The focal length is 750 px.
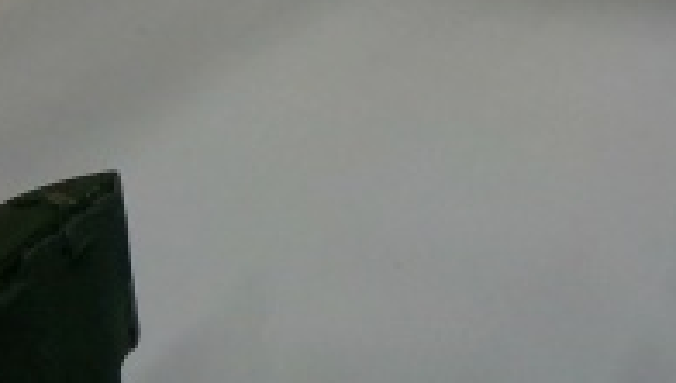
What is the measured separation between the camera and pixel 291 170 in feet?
0.660

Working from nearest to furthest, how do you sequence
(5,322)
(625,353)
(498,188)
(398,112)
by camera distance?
(5,322), (625,353), (498,188), (398,112)

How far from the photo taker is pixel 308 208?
19.1 cm

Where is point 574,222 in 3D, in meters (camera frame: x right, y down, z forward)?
(0.060, 0.008, 0.183)

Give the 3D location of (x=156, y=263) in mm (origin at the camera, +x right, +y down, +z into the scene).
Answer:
(-41, 17, 181)

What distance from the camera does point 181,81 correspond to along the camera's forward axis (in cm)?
23.2

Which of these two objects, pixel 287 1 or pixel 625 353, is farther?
pixel 287 1

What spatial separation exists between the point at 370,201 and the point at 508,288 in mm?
42

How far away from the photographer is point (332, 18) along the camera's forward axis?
25.5 centimetres

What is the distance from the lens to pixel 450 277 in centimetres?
17.2

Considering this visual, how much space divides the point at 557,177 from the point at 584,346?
54 mm

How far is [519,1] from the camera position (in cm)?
25.9

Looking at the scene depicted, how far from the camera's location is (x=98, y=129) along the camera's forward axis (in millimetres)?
218

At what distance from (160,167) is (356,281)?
0.066 m

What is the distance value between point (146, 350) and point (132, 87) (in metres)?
0.096

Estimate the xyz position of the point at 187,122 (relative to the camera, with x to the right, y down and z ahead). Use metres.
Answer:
(-0.042, -0.020, 0.218)

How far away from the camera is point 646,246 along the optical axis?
175mm

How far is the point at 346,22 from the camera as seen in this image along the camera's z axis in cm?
25.3

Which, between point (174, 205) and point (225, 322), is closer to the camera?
point (225, 322)

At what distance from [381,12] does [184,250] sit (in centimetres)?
11.7

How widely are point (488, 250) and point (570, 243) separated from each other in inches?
0.82

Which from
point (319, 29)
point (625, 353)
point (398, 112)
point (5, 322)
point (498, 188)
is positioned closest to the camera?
point (5, 322)
